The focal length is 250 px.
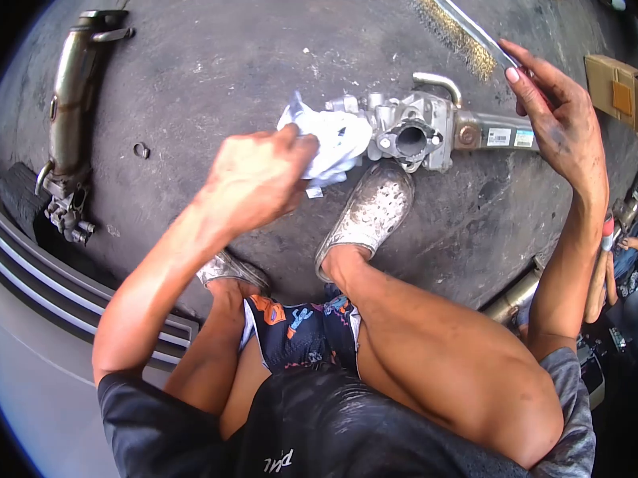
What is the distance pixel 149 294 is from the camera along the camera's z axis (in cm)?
19.0

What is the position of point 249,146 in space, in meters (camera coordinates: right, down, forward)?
(-0.061, -0.080, 0.195)

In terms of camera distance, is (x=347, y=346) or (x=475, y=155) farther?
(x=475, y=155)

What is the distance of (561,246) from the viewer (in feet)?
0.55

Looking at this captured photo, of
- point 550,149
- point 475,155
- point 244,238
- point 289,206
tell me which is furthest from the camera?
point 244,238

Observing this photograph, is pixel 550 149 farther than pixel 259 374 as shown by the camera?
No

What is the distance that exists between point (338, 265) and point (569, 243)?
13.83 inches

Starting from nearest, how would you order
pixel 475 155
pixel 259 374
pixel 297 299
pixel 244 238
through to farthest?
pixel 259 374, pixel 475 155, pixel 244 238, pixel 297 299

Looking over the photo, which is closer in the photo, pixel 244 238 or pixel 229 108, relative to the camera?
pixel 229 108

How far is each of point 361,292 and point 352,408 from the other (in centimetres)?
20.7

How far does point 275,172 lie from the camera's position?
0.20 m

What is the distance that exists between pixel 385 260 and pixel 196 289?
51.9 centimetres

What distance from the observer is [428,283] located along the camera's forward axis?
0.64 metres

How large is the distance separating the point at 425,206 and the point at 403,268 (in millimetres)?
189

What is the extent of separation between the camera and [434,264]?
0.59 m

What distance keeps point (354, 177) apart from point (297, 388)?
1.149 feet

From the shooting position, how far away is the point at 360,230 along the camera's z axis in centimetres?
40.9

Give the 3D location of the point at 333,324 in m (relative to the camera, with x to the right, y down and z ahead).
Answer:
(0.022, 0.140, 0.388)

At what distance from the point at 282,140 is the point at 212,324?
336mm

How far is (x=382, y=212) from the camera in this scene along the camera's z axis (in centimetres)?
41.4

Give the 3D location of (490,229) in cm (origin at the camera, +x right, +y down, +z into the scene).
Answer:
(43.6, -2.8, 51.6)

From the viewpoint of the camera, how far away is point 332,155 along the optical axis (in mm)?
238

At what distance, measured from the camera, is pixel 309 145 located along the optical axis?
221mm
